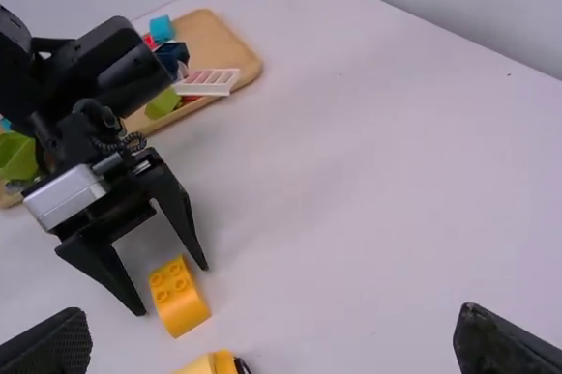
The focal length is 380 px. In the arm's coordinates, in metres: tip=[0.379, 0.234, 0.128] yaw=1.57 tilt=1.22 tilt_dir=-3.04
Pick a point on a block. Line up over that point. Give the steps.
Block: at (182, 306)
Where the gripper would land: below the picture
Gap right in the picture ≈ -0.106 m
Gap up in the picture ≈ 0.085 m
Picture right, in the arm's axes = (cos(yaw), sin(yaw)) = (cos(1.57), sin(1.57)) = (0.001, 1.000)
Picture up, in the arm's axes = (-sin(yaw), cos(yaw)) = (-1.000, 0.001)
Move = gap right × picture right + gap up × picture up = -0.106 × (0.001, 1.000) + 0.085 × (-1.000, 0.001) = (-0.085, -0.106) m
Goal = tip + move = (0.379, 0.234) + (-0.085, -0.106) = (0.294, 0.128) m
Length of the move = √((-0.085)² + (-0.106)²) = 0.136 m
Lined up to begin with (within 0.02 m)? 0.136 ≥ 0.02, so no
